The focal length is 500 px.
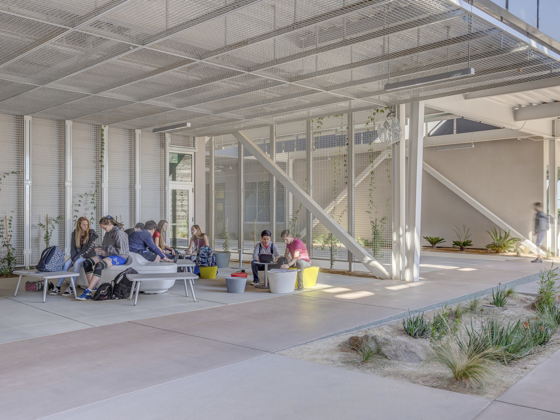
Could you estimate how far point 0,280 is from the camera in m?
9.56

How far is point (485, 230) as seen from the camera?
1688cm

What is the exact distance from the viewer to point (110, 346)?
482 centimetres

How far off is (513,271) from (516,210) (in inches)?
232

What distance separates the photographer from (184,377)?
390 cm

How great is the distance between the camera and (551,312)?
5.98m

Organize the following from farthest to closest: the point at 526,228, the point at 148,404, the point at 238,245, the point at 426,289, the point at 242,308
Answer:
the point at 526,228
the point at 238,245
the point at 426,289
the point at 242,308
the point at 148,404

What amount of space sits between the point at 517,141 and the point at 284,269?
11.4 metres

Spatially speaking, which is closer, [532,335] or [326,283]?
[532,335]

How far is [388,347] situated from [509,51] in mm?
4150

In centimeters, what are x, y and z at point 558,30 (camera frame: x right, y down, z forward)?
(349, -226, 621)

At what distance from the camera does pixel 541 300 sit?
6582 millimetres

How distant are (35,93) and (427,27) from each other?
6.58 meters

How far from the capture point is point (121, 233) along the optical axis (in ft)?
25.8

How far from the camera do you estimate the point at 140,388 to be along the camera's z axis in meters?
3.65

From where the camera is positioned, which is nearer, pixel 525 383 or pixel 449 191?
pixel 525 383

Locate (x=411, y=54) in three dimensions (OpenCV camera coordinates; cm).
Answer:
(173, -205, 653)

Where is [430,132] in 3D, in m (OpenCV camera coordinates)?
(5.29, -2.74, 17.47)

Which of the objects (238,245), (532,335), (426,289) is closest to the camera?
(532,335)

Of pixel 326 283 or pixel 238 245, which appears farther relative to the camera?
pixel 238 245

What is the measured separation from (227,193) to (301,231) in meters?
2.99

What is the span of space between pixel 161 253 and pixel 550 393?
19.9 feet

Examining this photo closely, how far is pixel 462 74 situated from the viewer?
6184mm
